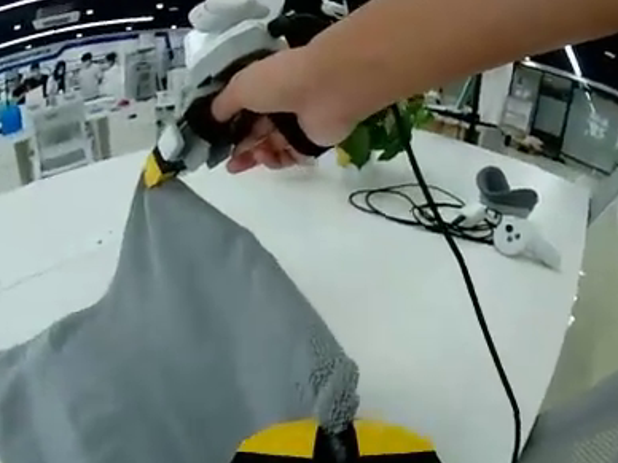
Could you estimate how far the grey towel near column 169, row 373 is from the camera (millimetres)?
250 millimetres.

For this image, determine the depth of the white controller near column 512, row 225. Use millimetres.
523 millimetres.

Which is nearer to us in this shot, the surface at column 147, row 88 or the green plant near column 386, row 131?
The green plant near column 386, row 131.

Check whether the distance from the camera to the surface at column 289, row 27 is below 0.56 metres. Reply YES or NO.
YES.

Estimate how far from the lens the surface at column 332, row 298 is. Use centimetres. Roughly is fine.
39 centimetres.

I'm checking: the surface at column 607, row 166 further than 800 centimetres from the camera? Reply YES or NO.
NO.

